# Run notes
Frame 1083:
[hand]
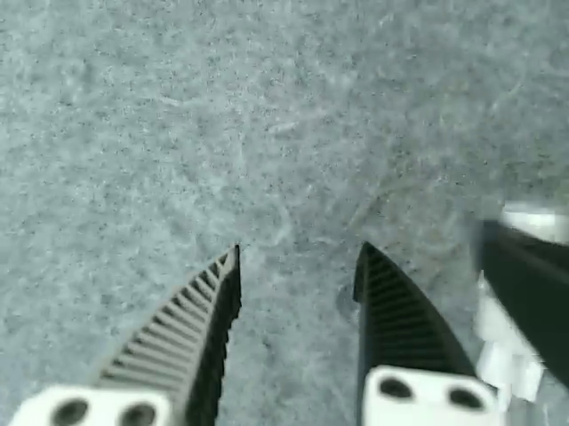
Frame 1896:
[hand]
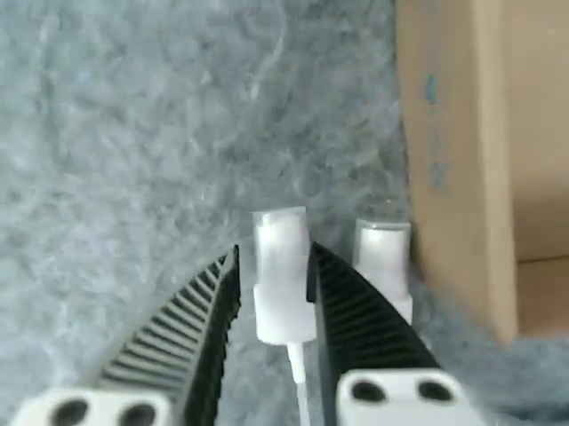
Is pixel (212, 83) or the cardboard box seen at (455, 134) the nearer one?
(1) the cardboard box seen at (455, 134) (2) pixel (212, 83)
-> 1
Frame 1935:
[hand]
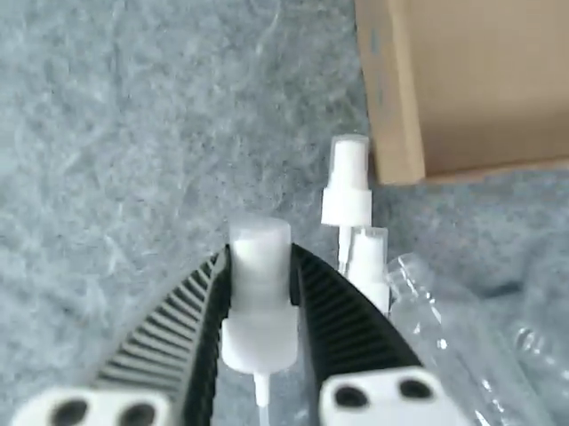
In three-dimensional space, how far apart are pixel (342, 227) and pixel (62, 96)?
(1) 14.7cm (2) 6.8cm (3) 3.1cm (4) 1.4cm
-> 1
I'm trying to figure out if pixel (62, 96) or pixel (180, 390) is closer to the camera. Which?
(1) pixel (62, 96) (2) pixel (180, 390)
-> 2
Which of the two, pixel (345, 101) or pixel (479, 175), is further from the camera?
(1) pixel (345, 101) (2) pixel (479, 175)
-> 1
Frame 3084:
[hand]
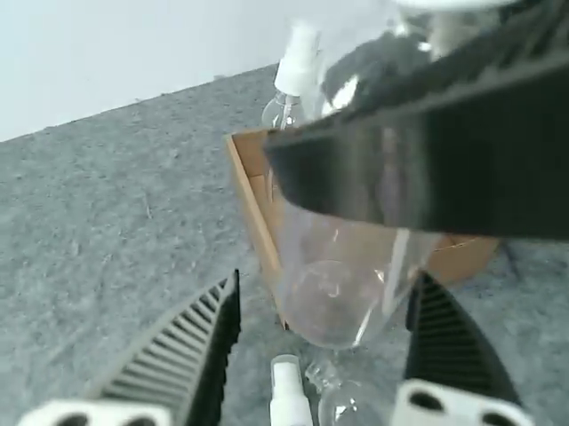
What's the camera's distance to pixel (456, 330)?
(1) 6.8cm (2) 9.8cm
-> 2
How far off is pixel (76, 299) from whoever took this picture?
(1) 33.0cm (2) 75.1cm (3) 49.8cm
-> 1
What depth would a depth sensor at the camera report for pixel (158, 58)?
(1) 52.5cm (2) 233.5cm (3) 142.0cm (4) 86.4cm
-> 1
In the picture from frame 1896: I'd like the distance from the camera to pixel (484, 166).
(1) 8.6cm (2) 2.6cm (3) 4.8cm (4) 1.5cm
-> 1
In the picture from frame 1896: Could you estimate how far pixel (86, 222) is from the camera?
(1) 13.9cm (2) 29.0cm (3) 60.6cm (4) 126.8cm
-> 1
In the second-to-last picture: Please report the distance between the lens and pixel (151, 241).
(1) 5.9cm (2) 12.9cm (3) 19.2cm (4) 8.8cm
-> 3
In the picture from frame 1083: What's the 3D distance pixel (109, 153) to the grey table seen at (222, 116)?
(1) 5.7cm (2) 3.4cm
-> 1
